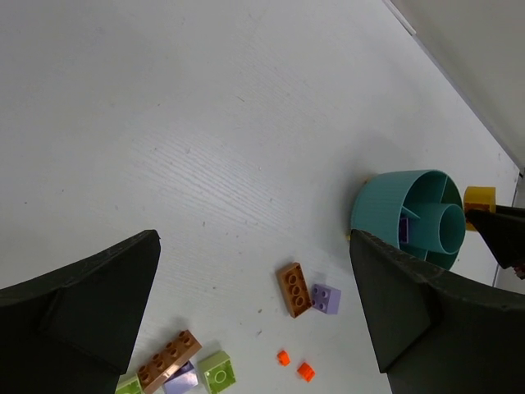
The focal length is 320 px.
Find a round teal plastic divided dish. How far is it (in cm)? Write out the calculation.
Pixel: (423, 196)
Edge pixels: (364, 185), (465, 230)
Size in pixels = √((465 - 364)² + (230 - 185)²) = 111 px
Actual size ≈ 14.0 cm
Depth = focal length · actual size / size in pixels = 320 · 14.0 / 111 = 40.4 cm
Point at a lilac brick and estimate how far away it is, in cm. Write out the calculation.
Pixel: (325, 295)
Edge pixels: (323, 311), (328, 285)
Size in pixels = √((328 - 323)² + (311 - 285)²) = 26 px
Actual size ≈ 3.3 cm
Depth = focal length · actual size / size in pixels = 320 · 3.3 / 26 = 40.6 cm
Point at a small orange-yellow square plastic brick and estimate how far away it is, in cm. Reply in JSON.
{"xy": [305, 369], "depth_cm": 42.2}
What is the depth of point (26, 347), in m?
0.069
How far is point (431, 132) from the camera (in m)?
0.564
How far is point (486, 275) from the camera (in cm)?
68.4
